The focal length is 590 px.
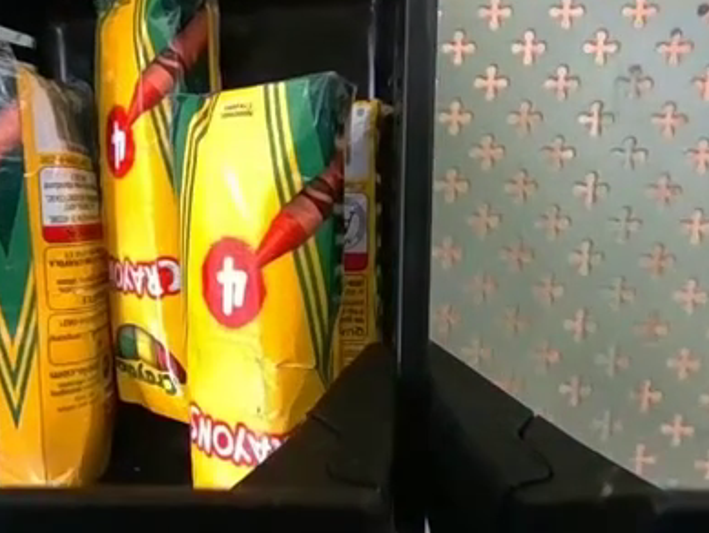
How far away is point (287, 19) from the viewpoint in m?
0.15

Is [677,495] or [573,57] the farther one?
[573,57]

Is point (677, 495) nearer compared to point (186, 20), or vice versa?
point (677, 495)

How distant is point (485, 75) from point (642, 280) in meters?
0.06

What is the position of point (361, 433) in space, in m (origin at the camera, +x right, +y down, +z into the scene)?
(0.001, 0.020, 0.070)

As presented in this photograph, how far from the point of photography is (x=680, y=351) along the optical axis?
13.8 cm

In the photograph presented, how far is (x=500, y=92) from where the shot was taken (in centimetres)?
13.8

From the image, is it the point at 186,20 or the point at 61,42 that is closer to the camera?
the point at 186,20

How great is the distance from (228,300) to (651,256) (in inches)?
3.82

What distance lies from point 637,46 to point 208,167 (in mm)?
99

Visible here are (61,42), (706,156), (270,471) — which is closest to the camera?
(270,471)

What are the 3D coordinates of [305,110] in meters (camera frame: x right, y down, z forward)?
(-0.009, -0.027, 0.102)

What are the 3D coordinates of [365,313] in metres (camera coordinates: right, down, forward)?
(0.002, 0.009, 0.112)

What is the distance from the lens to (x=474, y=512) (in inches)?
2.73

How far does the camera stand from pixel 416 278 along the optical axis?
0.09 meters

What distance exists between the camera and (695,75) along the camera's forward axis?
13.1 centimetres

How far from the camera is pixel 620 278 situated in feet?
0.46

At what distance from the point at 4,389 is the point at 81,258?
35 millimetres

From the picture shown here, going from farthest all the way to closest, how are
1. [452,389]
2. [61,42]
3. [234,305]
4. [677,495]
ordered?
1. [61,42]
2. [234,305]
3. [452,389]
4. [677,495]

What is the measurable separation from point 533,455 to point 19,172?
0.410 ft

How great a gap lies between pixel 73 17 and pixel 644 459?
189 mm

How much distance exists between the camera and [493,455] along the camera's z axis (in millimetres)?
65

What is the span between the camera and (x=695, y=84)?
13.2cm
